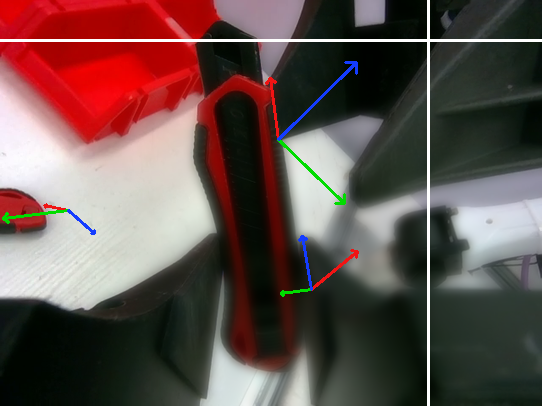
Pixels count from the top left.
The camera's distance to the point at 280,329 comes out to 0.139 metres.
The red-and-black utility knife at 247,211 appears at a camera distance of 0.125 metres.
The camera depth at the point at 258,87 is 0.111 metres.
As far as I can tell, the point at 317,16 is 0.160 metres from the camera.
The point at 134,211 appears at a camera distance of 0.356 metres.
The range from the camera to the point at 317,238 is 0.501 metres.
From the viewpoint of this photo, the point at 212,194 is 0.123 metres away.
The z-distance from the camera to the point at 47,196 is 0.312 metres.
